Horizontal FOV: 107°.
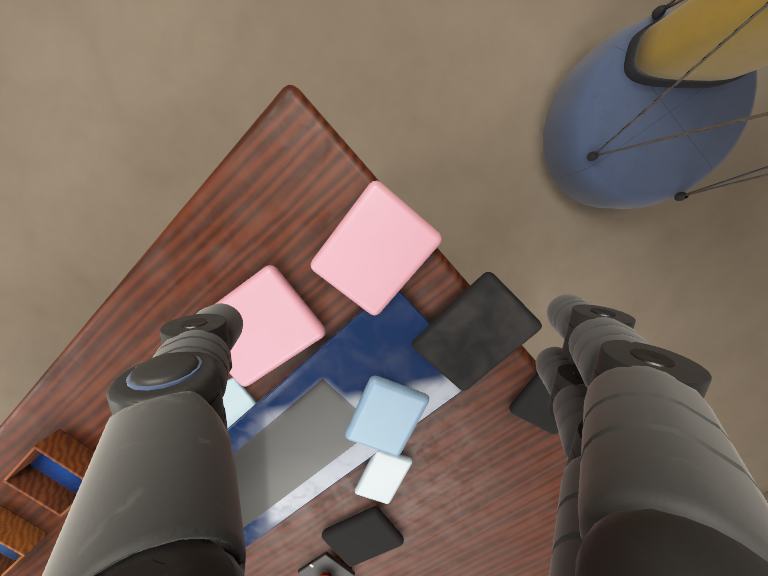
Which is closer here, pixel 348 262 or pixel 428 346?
pixel 348 262

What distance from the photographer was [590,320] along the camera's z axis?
0.111 meters

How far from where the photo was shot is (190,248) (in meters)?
0.430

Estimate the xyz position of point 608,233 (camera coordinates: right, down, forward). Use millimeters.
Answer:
(898, -218, 1133)

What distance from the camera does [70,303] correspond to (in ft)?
4.134

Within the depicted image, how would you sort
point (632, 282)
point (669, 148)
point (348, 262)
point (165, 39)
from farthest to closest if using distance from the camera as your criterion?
point (632, 282), point (165, 39), point (669, 148), point (348, 262)

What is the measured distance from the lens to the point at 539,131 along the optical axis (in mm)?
1035

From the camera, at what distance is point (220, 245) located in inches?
16.84

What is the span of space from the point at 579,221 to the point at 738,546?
4.404 feet

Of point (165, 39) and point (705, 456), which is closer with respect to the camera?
point (705, 456)

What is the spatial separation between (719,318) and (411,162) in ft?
4.873

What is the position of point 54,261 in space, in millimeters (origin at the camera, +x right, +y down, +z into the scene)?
(-1404, -113, 1207)

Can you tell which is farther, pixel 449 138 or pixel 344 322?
pixel 449 138

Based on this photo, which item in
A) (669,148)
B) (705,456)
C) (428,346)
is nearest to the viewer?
(705,456)

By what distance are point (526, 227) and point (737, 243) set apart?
84.9cm

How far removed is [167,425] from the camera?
65 mm

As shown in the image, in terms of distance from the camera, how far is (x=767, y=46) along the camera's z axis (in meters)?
0.617

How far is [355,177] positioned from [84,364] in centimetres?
56.6

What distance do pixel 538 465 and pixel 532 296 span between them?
2.677 ft

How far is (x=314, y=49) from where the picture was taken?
97.6 centimetres

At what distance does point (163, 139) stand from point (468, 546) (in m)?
1.566

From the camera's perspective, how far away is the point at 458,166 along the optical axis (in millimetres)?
1073

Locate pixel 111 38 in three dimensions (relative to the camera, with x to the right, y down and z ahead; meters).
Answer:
(-0.940, -0.861, 0.978)
